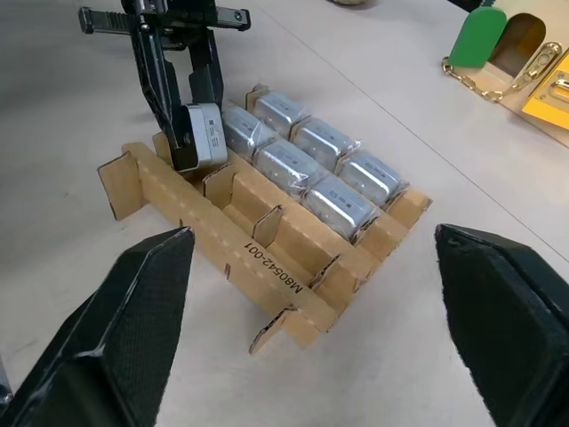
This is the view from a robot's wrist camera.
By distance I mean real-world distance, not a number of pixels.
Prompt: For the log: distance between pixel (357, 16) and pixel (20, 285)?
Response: ~532 mm

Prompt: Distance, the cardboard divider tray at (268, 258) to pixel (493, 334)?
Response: ~148 mm

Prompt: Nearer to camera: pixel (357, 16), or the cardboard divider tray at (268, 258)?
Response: the cardboard divider tray at (268, 258)

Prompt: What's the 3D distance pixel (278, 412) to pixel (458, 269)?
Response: ~158 mm

